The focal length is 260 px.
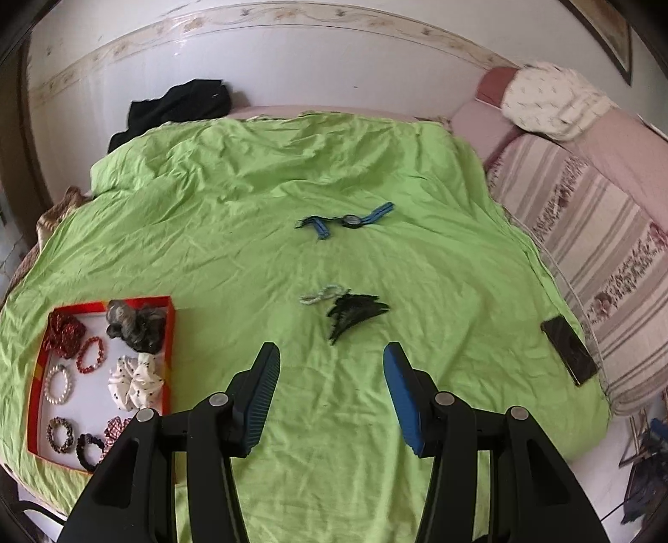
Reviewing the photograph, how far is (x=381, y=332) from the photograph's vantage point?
368 mm

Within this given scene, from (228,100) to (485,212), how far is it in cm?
80.6

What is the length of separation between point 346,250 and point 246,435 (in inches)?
17.31

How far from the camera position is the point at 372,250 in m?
0.501

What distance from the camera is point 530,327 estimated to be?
1.238 feet

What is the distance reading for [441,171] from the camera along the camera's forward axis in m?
0.577

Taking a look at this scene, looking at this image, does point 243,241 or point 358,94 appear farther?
point 358,94

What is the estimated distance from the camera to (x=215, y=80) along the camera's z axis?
0.607 metres

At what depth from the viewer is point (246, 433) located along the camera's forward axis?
0.063 meters

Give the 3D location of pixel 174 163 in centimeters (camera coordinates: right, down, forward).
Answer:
(-40.1, -27.7, 53.0)

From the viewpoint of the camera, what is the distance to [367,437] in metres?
0.252

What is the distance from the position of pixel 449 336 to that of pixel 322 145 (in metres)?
0.492

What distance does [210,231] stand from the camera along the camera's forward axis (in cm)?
48.4

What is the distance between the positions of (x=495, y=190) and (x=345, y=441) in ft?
2.436

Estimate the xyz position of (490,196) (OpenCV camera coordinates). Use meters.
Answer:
(0.458, -0.223, 0.643)

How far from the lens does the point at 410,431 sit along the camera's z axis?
7.0 cm

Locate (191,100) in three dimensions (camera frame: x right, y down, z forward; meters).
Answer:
(-0.413, -0.507, 0.558)

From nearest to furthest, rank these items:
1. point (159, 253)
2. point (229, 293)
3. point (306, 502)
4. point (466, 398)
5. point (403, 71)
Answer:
point (306, 502) < point (466, 398) < point (229, 293) < point (159, 253) < point (403, 71)

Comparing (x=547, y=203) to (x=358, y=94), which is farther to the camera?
(x=358, y=94)

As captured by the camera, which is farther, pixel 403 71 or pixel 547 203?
pixel 403 71

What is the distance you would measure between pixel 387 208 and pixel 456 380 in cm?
36.7

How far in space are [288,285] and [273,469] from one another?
0.897 ft

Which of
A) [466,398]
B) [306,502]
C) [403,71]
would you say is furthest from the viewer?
[403,71]
